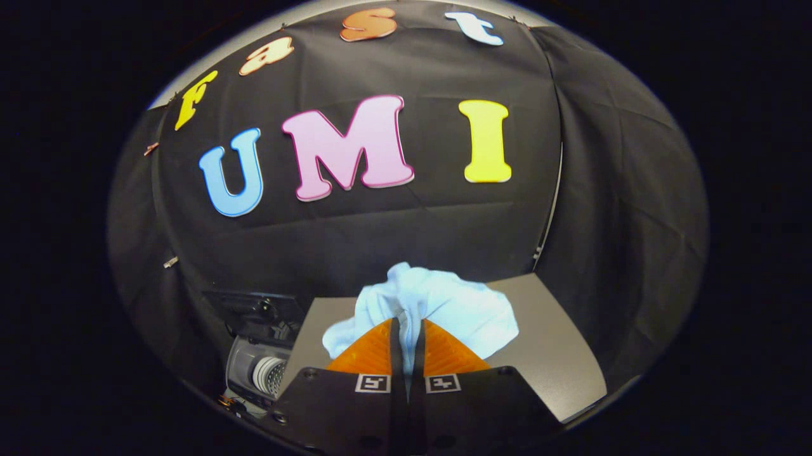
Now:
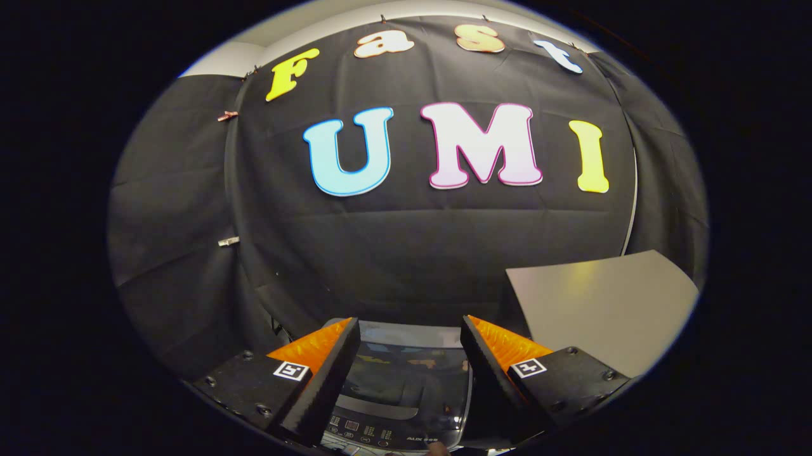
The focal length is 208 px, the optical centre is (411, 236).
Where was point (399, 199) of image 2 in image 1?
[277, 214]
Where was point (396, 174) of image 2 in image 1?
[270, 191]
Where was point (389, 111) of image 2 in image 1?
[257, 132]
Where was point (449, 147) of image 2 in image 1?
[308, 158]
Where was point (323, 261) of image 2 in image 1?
[239, 272]
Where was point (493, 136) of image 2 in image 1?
[353, 138]
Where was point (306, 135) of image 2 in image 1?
[200, 164]
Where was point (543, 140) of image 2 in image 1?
[417, 131]
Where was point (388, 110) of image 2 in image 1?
[256, 130]
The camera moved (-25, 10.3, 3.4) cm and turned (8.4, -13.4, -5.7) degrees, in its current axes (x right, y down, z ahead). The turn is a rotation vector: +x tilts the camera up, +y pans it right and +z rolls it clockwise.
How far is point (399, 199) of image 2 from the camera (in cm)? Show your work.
Match in image 1: (277, 214)
Lens distortion: too large to triangulate
Depth by eye ~ 62.1 cm
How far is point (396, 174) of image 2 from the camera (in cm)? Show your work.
Match in image 1: (270, 191)
Lens distortion: too large to triangulate
Depth by eye ~ 59.8 cm
